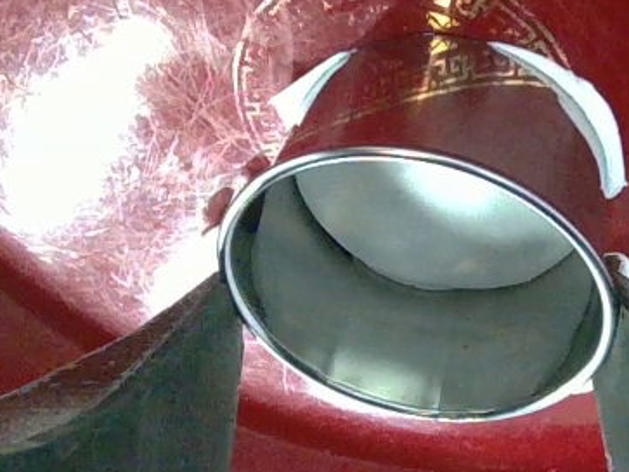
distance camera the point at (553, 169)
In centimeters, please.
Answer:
11.4 centimeters
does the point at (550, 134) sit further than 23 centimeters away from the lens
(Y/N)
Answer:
N
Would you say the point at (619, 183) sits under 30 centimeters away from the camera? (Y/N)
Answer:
Y
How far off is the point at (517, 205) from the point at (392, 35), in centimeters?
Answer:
4.1 centimeters
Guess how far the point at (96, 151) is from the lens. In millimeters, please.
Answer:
177 millimeters
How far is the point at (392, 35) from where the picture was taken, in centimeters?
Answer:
13.2 centimeters
